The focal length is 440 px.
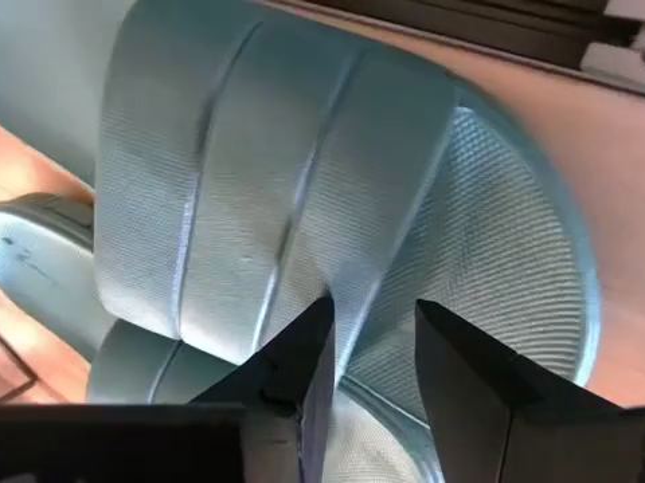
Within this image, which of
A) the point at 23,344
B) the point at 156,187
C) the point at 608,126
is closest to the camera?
the point at 608,126

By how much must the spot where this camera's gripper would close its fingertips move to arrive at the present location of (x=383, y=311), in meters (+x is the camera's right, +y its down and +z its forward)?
(0.003, 0.001, 0.020)

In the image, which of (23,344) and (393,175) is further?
(23,344)

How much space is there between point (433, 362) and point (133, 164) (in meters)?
0.102

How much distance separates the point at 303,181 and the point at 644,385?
4.64 inches

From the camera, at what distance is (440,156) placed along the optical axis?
4.19 inches

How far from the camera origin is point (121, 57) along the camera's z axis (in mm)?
126

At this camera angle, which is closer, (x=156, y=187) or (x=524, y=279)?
(x=524, y=279)

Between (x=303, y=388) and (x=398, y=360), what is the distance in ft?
0.248

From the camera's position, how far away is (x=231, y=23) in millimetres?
117

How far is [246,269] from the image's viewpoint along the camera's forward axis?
0.417 feet

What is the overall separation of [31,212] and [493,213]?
0.717ft

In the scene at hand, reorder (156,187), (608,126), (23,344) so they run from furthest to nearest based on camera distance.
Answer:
(23,344) > (156,187) > (608,126)

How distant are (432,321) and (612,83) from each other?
0.075m

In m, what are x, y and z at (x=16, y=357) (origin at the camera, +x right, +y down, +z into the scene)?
(-0.258, 0.098, 0.375)

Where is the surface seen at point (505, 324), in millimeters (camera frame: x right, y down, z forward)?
(50, 22, 115)

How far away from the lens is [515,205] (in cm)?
10.7

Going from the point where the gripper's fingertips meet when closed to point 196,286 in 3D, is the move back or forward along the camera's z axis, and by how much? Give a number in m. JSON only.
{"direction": "forward", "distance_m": 0.028}

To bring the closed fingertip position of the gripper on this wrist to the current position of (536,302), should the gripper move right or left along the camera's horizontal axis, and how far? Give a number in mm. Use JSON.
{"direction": "right", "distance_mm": 41}

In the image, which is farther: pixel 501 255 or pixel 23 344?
pixel 23 344

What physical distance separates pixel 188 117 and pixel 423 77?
0.064 metres

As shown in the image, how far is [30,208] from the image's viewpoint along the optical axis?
22.4cm

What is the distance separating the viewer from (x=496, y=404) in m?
0.061

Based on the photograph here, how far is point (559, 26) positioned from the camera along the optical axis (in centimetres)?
10.5

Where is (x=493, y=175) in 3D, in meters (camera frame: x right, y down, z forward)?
(0.043, -0.017, 0.107)

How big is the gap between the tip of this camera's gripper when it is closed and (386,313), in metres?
0.020

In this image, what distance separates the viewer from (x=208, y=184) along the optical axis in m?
0.124
